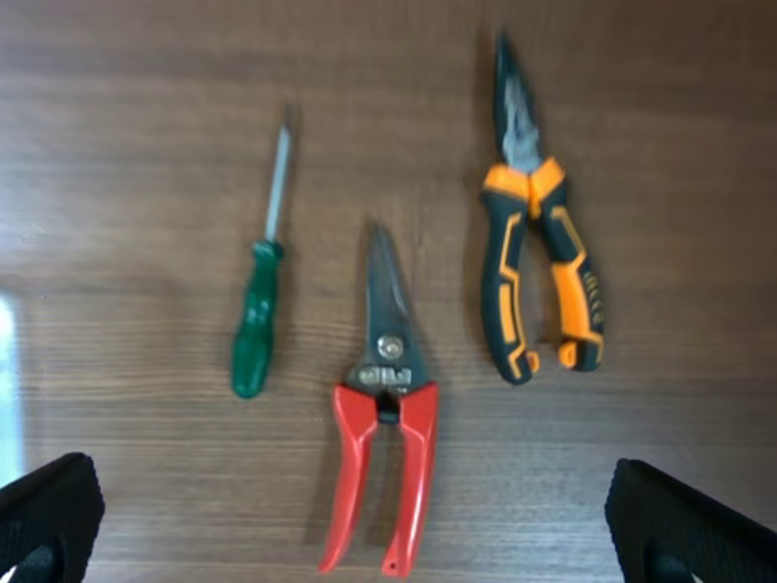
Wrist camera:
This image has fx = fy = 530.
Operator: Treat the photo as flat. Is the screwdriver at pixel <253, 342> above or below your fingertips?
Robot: above
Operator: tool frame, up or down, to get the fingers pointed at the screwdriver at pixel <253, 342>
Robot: down
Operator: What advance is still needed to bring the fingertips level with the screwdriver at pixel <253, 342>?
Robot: 13.7 centimetres
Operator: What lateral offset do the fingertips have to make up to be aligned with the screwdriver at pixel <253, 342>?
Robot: 4.7 centimetres to the left
